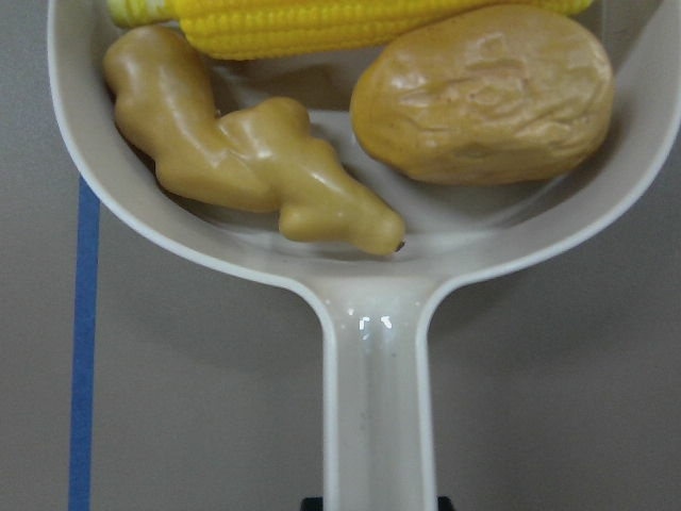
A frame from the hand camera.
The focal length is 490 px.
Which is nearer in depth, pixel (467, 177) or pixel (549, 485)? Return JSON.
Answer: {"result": "pixel (467, 177)"}
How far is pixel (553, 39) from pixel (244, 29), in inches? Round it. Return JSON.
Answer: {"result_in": 4}
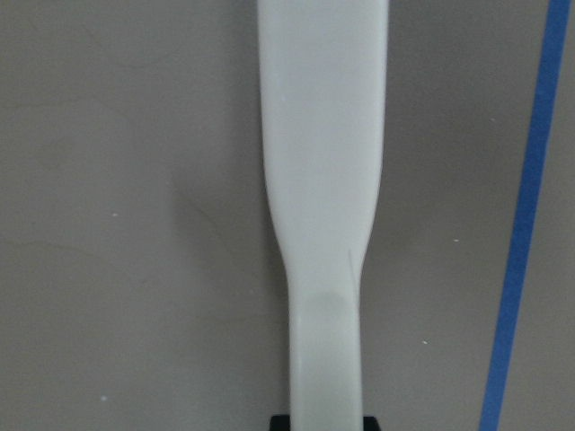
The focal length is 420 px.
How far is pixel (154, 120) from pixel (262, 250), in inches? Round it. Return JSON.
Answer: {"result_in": 3}
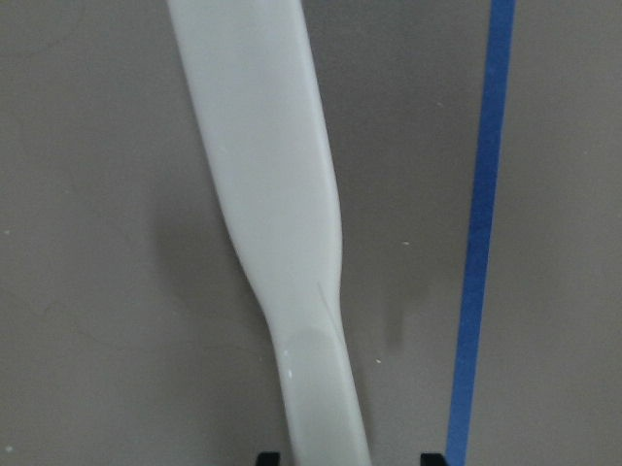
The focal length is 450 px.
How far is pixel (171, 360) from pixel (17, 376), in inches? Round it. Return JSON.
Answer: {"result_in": 3}
